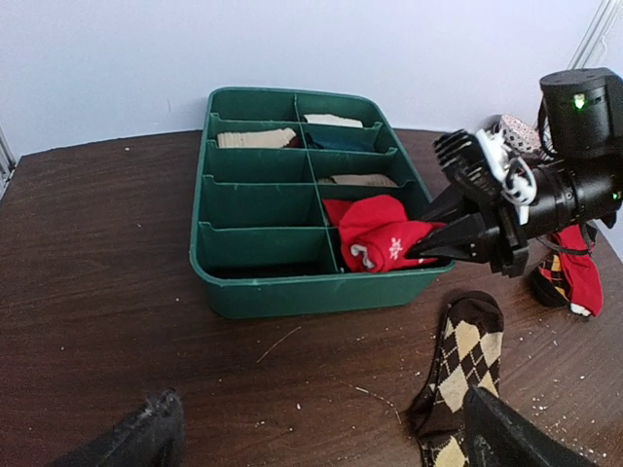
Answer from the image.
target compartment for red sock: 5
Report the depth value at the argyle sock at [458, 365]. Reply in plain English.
I'd say 30.1 cm.
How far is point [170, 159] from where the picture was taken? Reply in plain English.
Estimated at 41.8 cm.
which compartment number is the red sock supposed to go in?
compartment 5
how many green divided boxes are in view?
just one
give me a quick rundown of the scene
A green divided organizer sits on a dark wood surface against a pale wall, with folded fabric items in some of its compartments. A black robot gripper reaches in from the right and is at a red cloth item in the box. More socks lie on the surface to the right, including one with a diamond pattern.
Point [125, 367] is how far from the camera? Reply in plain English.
About 24.4 cm.
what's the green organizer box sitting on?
It's sitting on a dark brown wooden surface.
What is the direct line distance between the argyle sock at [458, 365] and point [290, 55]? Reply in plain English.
It comes to 46.9 cm.
